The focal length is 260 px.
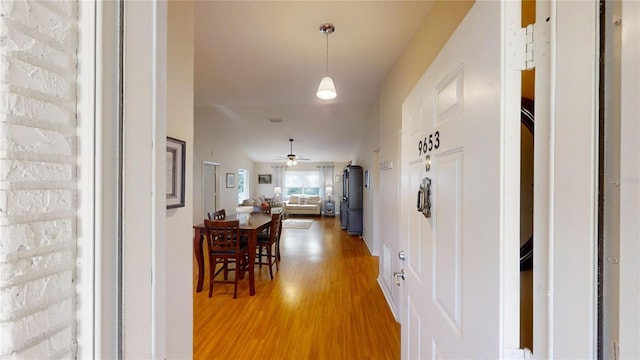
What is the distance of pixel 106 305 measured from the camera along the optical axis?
1.46 feet

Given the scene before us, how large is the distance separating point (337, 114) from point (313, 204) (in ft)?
17.8

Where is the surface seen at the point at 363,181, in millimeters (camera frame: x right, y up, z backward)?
(1070, -37, -6336)

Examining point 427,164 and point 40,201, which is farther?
point 427,164

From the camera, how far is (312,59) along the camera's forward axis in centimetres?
273

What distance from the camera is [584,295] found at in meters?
0.46

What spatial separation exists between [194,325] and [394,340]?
71.8 inches

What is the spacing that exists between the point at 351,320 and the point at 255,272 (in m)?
1.85

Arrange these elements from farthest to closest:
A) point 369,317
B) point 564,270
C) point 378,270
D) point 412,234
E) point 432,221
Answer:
point 378,270, point 369,317, point 412,234, point 432,221, point 564,270

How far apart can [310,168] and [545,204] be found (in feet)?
34.9

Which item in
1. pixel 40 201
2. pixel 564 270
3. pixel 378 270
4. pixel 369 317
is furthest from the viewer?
pixel 378 270

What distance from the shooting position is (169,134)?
1249 millimetres

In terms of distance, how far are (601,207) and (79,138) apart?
2.95ft

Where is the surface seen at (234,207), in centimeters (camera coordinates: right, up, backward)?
(-288, -93, -868)

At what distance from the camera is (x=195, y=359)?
77.2 inches

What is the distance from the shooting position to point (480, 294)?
25.2 inches

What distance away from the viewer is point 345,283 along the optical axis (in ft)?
11.1

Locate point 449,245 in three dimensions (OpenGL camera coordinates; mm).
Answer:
(412, -208, -819)

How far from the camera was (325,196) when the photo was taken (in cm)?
1070

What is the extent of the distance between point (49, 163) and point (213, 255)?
289cm

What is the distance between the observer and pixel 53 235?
40 centimetres

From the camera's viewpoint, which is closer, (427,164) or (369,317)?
(427,164)
